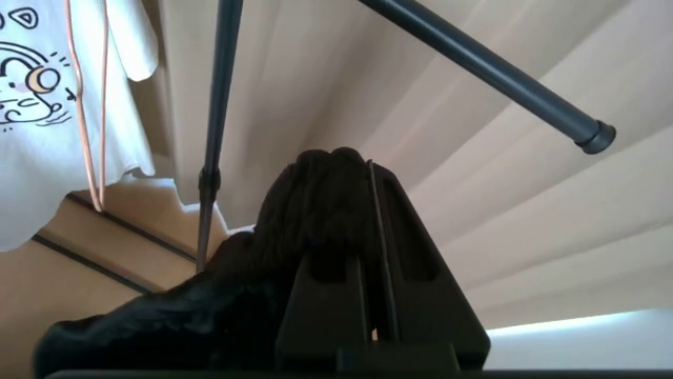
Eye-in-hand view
### The point at (653, 64) is how far from the camera?
A: 253 mm
B: 444 mm
B

### Please report the distance between the lens and the point at (47, 155).
A: 518 mm
B: 1615 mm
C: 757 mm
D: 1105 mm
C

### which of the point at (29, 308) and the point at (486, 317) does the camera see from farther away
A: the point at (486, 317)
B: the point at (29, 308)
A

### Check whether the distance from the camera to the point at (518, 318) is below 2000 mm.
A: No
B: Yes
B

### From the viewpoint of this shot, is the point at (566, 176) under 300 mm away?
A: No
B: Yes
A

### Estimate depth: the point at (125, 112).
A: 768 mm
B: 414 mm
A

